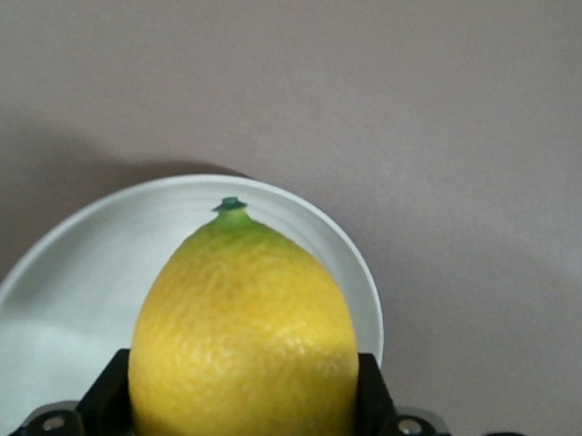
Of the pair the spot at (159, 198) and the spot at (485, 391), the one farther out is the spot at (485, 391).
